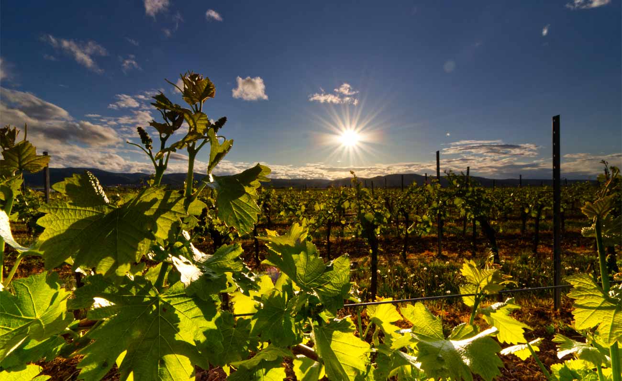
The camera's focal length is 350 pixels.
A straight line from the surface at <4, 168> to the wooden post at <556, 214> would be 3.81 m long.
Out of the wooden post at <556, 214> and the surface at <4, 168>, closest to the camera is the surface at <4, 168>.
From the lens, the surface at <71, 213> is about 0.78 m away.
